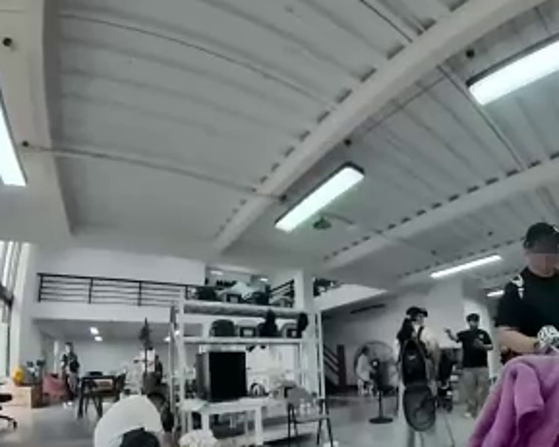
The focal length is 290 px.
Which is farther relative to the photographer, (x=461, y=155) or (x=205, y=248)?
(x=205, y=248)

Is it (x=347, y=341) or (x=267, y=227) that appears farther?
(x=347, y=341)

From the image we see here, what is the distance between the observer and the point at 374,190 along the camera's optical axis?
328.0 cm

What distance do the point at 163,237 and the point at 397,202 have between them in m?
3.111

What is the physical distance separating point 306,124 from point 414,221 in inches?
83.73

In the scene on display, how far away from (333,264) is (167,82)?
3.703m

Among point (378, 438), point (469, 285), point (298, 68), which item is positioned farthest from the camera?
point (469, 285)

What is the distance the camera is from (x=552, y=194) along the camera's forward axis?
2.877 meters

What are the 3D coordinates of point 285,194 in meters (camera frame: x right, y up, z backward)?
(0.062, 0.324, -3.379)

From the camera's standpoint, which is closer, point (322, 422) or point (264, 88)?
point (264, 88)

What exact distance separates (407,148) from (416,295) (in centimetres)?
382.9

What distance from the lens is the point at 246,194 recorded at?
3.362m

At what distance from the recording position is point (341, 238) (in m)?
4.420

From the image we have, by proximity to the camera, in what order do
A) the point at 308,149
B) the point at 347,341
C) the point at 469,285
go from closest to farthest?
1. the point at 308,149
2. the point at 469,285
3. the point at 347,341

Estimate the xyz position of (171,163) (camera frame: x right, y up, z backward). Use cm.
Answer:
(-100.6, 58.9, -284.8)

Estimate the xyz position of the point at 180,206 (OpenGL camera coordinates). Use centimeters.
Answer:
(-114.0, 23.2, -350.8)

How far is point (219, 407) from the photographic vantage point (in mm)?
2223

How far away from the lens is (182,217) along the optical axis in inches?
147.20

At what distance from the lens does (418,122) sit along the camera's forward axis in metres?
2.343

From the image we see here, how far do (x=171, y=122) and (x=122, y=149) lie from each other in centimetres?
56.9

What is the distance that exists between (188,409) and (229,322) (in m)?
1.300

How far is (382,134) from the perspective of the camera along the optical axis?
250.7cm

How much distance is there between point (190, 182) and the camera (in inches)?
123.20
